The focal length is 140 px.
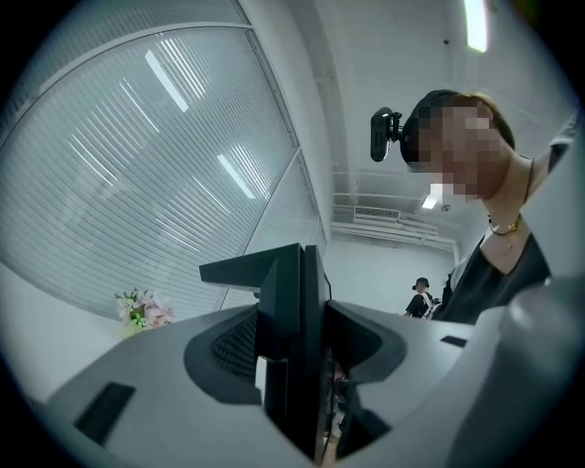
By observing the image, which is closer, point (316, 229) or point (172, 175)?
point (172, 175)

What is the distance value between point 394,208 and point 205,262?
340.1cm

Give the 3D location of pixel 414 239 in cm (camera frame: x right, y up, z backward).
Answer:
(246.7, -10.0, -225.8)

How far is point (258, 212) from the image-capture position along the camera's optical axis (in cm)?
85.0

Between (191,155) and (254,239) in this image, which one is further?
(254,239)

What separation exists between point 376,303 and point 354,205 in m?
2.07

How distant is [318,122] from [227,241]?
1823 millimetres

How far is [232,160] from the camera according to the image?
619 millimetres

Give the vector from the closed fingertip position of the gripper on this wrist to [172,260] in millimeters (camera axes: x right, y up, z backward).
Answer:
(-472, -47, -320)

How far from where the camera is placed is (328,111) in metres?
1.58

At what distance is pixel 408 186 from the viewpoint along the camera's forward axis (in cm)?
204.4

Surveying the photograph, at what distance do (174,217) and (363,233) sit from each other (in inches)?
115.68

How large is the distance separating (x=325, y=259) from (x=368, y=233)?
40.85 inches

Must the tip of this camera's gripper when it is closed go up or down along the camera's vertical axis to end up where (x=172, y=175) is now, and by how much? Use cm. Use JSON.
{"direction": "up", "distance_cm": 26.5}

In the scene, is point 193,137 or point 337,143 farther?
point 337,143

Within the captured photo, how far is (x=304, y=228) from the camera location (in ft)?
5.26

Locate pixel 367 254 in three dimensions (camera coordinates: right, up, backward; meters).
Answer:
(1.628, -0.444, -2.748)

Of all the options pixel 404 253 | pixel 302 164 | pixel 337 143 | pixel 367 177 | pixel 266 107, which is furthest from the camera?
pixel 404 253

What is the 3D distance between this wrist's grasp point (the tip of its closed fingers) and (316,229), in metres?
1.97

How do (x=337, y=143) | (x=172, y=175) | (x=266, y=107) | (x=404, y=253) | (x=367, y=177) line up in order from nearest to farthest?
(x=172, y=175), (x=266, y=107), (x=337, y=143), (x=367, y=177), (x=404, y=253)

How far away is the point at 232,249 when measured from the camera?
709 millimetres

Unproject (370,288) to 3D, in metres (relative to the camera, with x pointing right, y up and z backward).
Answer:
(1.513, -1.054, -2.365)

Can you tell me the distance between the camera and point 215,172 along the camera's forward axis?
1.800 feet

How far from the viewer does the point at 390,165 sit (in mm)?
1875

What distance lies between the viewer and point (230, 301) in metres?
0.69

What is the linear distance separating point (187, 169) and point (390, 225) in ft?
9.89

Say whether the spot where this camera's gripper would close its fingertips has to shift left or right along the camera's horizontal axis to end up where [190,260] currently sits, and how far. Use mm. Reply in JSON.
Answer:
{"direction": "left", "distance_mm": 440}
